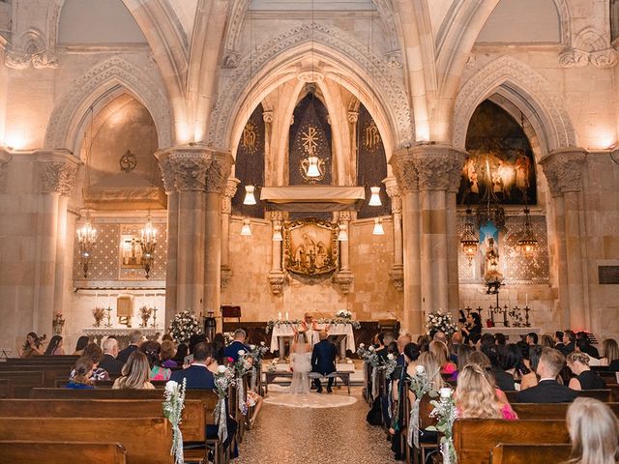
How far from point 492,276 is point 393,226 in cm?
402

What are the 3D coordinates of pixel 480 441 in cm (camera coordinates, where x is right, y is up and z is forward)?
(119, -145, 472)

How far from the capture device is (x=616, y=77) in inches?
651

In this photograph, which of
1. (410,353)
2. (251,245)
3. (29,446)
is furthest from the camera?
(251,245)

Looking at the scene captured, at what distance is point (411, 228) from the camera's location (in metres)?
16.5

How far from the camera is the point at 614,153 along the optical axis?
16266 millimetres

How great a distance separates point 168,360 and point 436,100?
9.79 m

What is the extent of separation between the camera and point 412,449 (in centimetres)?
766

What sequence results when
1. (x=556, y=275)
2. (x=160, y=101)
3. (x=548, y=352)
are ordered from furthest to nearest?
(x=556, y=275)
(x=160, y=101)
(x=548, y=352)

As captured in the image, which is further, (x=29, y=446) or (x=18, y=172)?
(x=18, y=172)

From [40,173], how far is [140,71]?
3.55m

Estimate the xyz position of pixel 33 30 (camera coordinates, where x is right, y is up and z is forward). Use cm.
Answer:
(-681, 497, 1675)

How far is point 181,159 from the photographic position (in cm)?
1612

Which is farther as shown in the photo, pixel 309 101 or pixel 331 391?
pixel 309 101

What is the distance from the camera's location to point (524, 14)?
17.2m

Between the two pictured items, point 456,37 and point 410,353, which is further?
point 456,37

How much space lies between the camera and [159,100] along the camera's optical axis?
17.0 meters

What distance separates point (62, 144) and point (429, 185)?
9.05 metres

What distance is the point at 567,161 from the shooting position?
16.5 m

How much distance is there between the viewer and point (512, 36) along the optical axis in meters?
17.2

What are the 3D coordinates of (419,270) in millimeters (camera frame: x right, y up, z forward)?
(2655, -924, 16422)

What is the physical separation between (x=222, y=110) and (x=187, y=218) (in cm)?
304

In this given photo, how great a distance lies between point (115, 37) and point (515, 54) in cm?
1015
